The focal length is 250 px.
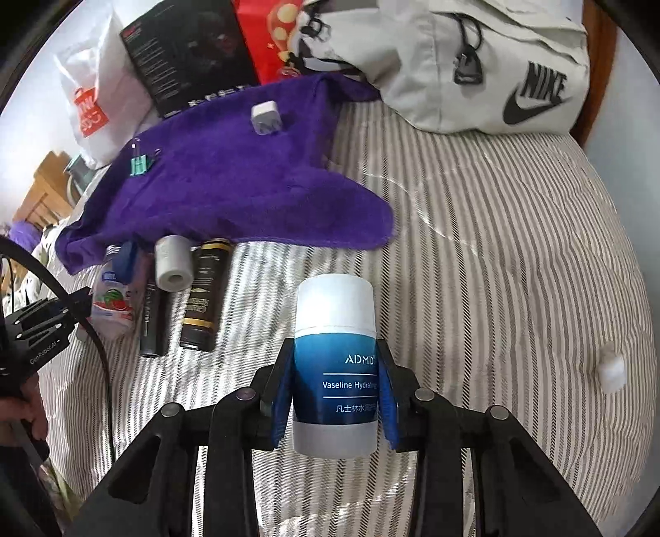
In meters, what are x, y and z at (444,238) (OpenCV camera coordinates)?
(0.072, -0.028, 0.154)

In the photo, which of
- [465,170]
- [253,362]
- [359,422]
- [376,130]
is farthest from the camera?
[376,130]

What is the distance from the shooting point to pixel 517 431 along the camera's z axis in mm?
51

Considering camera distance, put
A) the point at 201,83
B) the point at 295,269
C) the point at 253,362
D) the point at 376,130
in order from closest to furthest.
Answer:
the point at 253,362 < the point at 295,269 < the point at 376,130 < the point at 201,83

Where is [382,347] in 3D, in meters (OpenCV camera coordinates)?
(0.019, 0.027, 0.101)

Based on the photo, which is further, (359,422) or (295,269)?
(295,269)

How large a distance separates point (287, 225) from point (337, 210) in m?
0.031

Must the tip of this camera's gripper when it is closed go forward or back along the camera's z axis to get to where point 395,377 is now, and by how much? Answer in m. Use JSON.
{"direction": "back", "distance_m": 0.046}

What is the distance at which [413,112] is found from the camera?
0.633 feet

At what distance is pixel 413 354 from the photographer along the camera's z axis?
0.419 feet

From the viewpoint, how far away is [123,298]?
0.489ft

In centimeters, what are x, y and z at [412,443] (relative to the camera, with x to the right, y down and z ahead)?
(2.2, 4.7, 6.0)

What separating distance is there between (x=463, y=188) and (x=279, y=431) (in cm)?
19.6

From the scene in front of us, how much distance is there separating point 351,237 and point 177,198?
18.3 cm

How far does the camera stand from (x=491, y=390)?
112mm

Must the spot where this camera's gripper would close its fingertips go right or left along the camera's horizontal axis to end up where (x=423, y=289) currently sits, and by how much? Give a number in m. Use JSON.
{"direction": "right", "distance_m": 0.050}

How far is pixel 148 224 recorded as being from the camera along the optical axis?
5.92 inches

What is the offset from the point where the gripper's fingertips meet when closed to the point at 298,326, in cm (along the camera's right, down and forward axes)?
(-1.6, -1.8, -2.6)

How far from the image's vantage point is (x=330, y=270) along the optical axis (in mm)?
155

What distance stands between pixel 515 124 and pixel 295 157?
22.4 centimetres

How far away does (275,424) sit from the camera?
0.066 metres

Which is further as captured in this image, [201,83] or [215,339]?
[201,83]

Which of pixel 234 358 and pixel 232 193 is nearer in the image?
pixel 234 358

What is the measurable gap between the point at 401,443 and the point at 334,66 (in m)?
0.370

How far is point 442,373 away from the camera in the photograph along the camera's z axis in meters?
0.121

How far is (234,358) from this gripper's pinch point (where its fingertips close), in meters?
0.063

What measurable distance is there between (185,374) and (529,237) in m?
0.260
